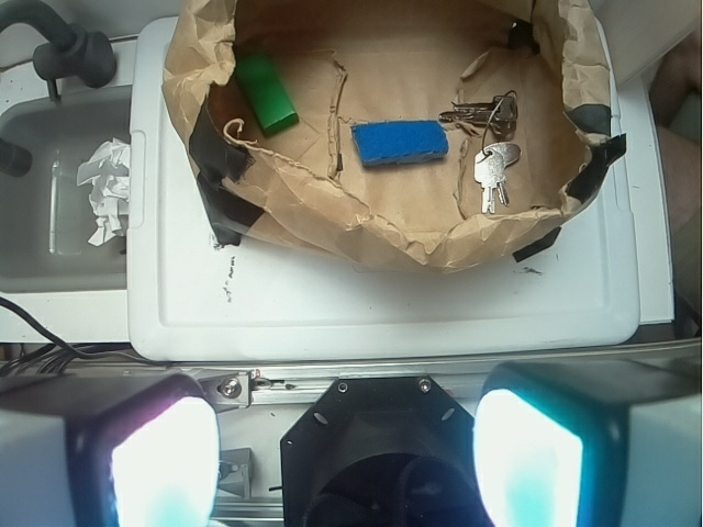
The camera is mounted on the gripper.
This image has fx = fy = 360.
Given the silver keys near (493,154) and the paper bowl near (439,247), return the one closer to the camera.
The paper bowl.

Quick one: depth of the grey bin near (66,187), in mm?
Roughly 312 mm.

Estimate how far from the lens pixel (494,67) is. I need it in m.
Roughly 0.288 m.

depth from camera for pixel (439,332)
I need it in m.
Roughly 0.281 m.

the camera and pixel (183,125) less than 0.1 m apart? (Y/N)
N.

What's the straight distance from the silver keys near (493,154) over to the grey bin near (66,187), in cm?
Roughly 37.1 cm.

